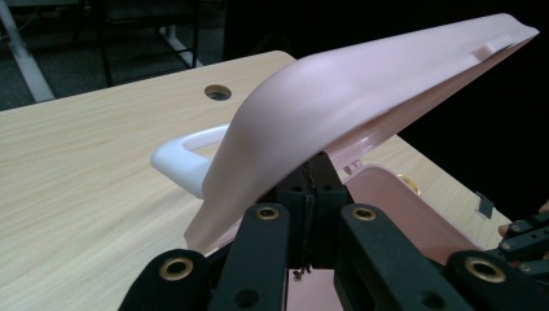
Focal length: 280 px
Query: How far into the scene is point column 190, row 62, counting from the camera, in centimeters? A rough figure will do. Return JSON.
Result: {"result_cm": 167}
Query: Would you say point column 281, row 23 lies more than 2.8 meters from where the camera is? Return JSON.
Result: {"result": false}
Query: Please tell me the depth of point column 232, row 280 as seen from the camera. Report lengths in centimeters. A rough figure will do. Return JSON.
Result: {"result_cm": 5}
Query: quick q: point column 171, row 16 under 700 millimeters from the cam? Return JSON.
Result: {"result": false}
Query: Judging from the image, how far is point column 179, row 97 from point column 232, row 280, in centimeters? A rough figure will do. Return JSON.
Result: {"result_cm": 47}
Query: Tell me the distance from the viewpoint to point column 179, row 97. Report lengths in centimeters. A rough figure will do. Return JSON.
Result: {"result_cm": 48}
